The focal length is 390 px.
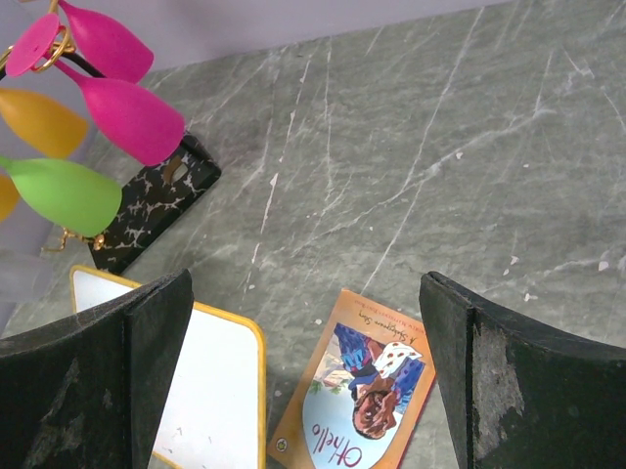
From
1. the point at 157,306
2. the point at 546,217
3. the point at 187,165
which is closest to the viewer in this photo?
the point at 157,306

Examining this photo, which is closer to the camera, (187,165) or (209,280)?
(209,280)

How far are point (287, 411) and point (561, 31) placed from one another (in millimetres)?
574

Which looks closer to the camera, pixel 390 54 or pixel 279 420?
pixel 279 420

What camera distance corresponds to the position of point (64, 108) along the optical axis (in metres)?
0.582

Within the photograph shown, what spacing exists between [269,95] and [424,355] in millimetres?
489

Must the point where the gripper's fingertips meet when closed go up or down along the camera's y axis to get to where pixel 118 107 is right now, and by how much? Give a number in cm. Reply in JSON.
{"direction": "up", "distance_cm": 15.5}

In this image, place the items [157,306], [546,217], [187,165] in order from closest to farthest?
[157,306], [546,217], [187,165]

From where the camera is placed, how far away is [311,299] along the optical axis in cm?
47.6

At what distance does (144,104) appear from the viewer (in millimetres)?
443

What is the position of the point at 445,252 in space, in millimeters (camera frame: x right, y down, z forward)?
(141, 24, 433)

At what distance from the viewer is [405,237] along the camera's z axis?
459mm

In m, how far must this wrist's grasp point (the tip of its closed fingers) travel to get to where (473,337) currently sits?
0.066

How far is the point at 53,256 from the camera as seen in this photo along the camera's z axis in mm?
724

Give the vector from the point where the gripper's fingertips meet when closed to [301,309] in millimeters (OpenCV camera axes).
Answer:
(-20, 79, 327)

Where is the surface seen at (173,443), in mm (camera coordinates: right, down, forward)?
(-164, 236, 425)

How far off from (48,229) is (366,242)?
67.3 cm

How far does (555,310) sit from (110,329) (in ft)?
1.305

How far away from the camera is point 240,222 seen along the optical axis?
0.572 meters

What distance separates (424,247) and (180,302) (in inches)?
13.99

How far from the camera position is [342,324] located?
0.435 metres

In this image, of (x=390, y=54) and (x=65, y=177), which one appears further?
(x=390, y=54)

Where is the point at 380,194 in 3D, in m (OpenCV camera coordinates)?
(0.078, -0.047, 0.495)

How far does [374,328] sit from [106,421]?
0.357 m

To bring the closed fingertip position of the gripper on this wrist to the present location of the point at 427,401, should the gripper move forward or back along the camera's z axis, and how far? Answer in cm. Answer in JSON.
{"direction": "forward", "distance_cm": 23.0}

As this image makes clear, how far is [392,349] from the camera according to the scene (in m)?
0.407

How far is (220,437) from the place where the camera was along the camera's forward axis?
0.384 metres
